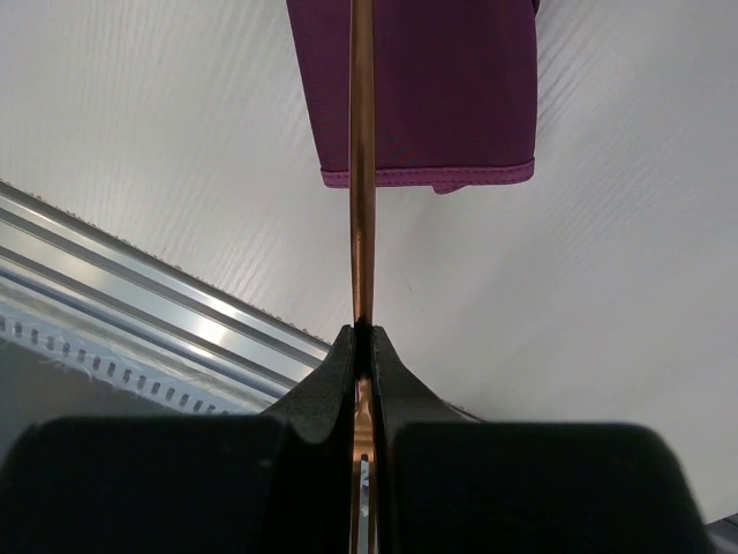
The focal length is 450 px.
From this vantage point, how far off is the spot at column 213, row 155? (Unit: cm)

It's about 21.9 cm away.

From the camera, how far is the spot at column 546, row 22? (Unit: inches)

I'd estimate 6.7 in.

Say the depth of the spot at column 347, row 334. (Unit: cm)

About 13.0 cm from the camera.

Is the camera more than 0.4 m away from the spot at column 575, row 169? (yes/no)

No

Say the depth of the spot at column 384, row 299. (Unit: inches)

Looks like 10.3 in.

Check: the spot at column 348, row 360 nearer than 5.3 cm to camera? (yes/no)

No

